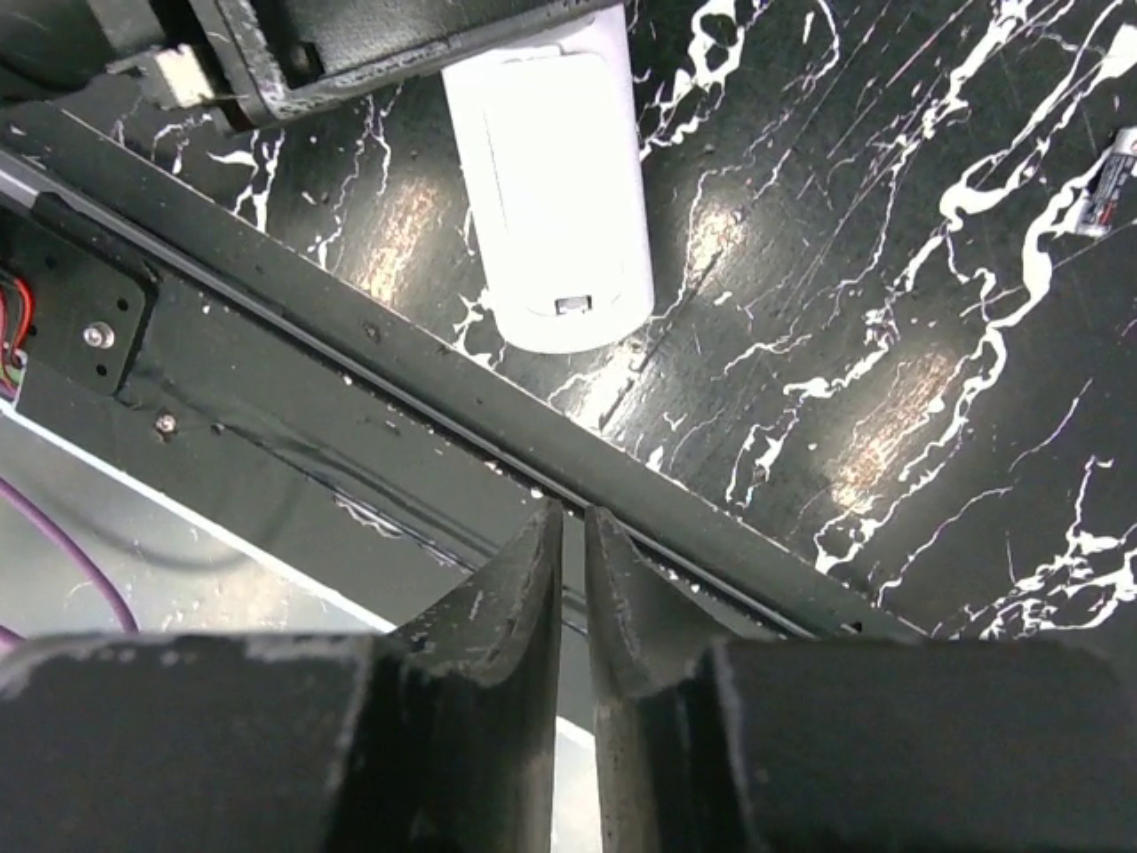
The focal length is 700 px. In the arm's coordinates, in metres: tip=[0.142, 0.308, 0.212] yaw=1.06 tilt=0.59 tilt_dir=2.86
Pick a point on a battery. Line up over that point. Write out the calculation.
Battery: at (1095, 221)
Going straight down, the gripper lands at: (633, 354)
Offset right in the picture ≈ 0.194 m
Offset up in the picture ≈ 0.061 m
Picture right, in the arm's axes = (cos(yaw), sin(yaw)) = (cos(1.06), sin(1.06)) = (0.489, 0.872)
Picture up, in the arm's axes = (-sin(yaw), cos(yaw)) = (-0.872, 0.489)
Move = offset right * picture right + offset up * picture up = 0.194 * (0.489, 0.872) + 0.061 * (-0.872, 0.489) = (0.042, 0.199) m
Goal = tip + move = (0.142, 0.308) + (0.042, 0.199) = (0.184, 0.507) m
Length of the move = sqrt(0.042^2 + 0.199^2) = 0.203 m
Already lined up (within 0.02 m)? 0.203 >= 0.02, so no
